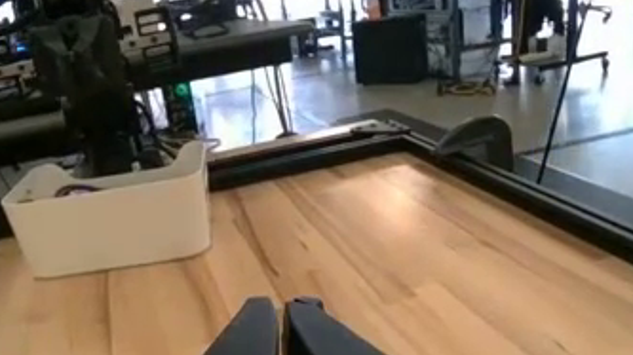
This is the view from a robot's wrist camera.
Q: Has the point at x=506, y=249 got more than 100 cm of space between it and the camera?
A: no
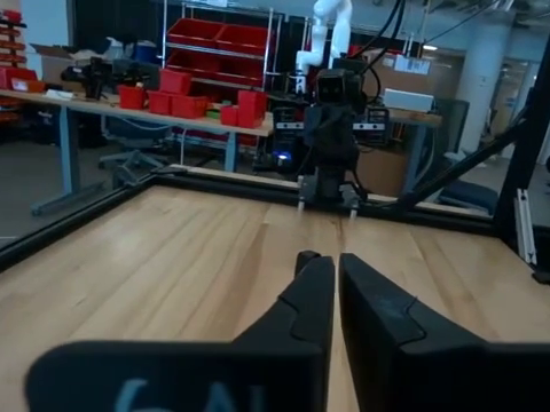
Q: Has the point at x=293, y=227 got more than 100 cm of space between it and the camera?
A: no
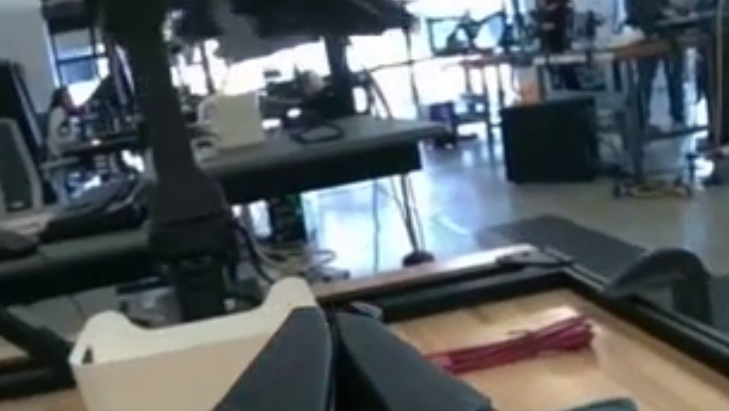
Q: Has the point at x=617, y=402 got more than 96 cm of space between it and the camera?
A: no
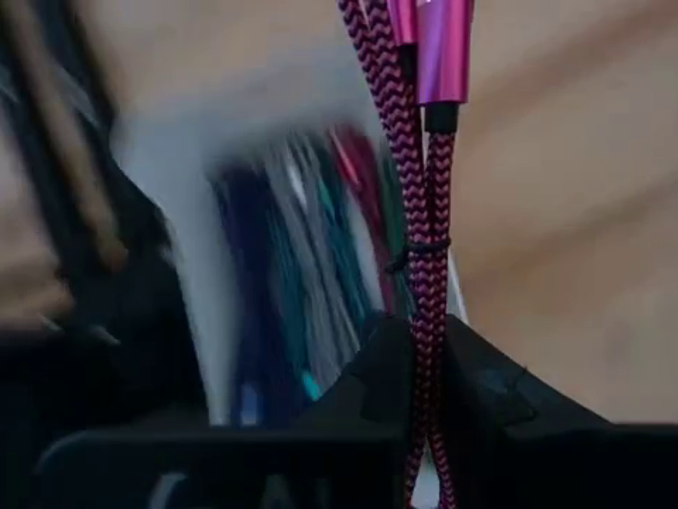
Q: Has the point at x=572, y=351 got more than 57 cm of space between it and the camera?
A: no
